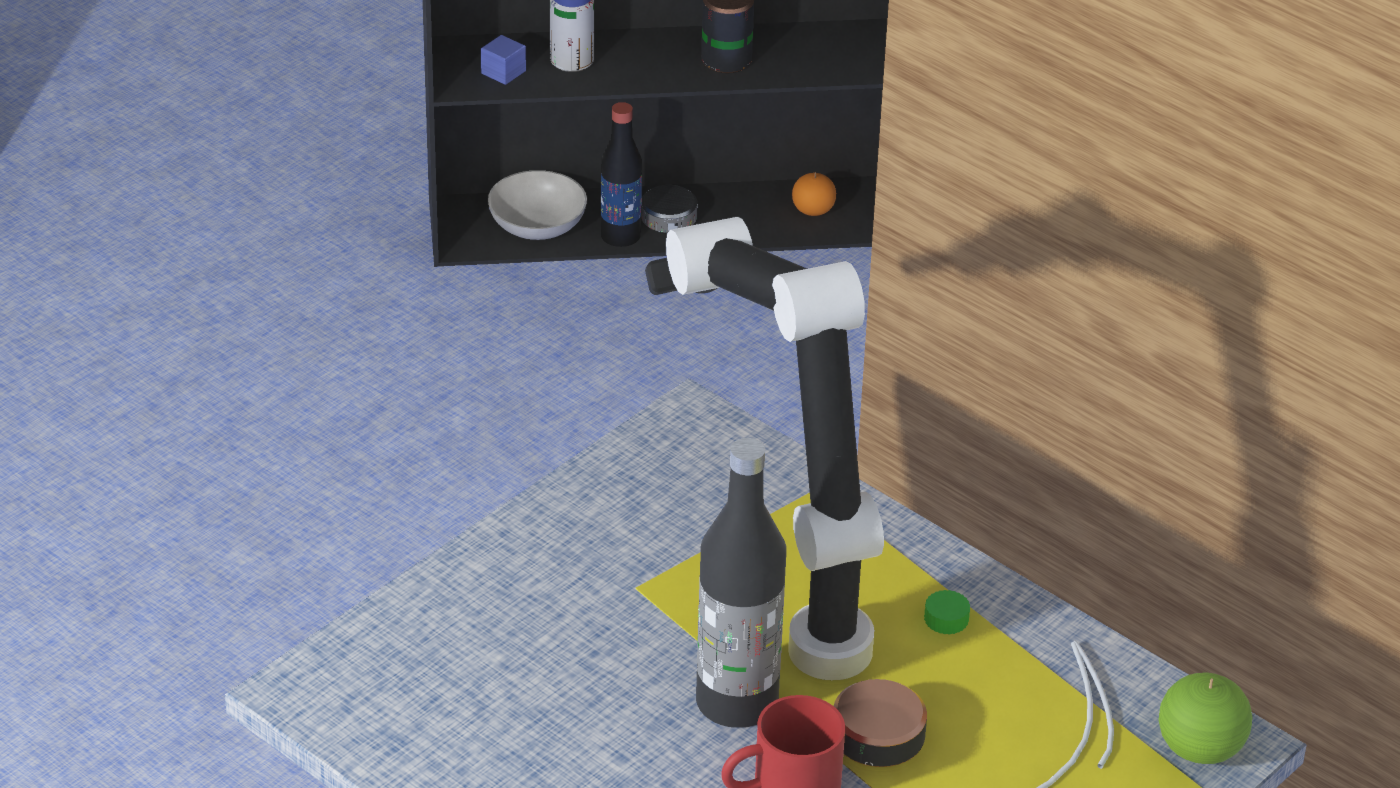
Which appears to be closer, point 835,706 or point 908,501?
point 835,706

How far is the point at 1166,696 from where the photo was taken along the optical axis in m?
3.127

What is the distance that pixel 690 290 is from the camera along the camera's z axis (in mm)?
3146

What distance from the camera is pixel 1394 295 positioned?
10.666 ft

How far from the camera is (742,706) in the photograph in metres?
3.143

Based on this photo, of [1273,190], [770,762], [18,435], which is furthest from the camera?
[18,435]

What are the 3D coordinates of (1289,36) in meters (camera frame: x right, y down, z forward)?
(0.541, -0.328, 3.189)

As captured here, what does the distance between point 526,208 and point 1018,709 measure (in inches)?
87.28

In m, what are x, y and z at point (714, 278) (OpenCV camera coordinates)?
(0.013, -0.104, 3.134)

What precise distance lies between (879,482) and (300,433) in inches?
47.63

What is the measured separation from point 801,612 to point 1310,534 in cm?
57.8

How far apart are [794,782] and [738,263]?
1.522 ft

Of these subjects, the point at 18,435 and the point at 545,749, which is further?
the point at 18,435

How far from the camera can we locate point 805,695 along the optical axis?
3090 mm

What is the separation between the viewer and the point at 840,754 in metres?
3.060

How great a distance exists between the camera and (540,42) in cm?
509.6

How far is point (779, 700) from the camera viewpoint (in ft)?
10.120
